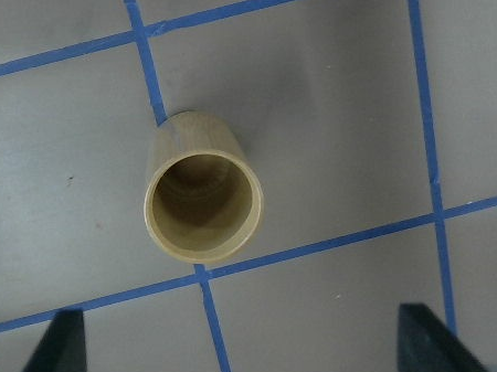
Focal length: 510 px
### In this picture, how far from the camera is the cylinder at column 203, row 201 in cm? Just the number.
45.6

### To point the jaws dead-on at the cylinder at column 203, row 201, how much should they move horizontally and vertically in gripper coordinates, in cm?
left by 0.9, then down by 3.6

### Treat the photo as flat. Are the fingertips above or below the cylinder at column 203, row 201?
below

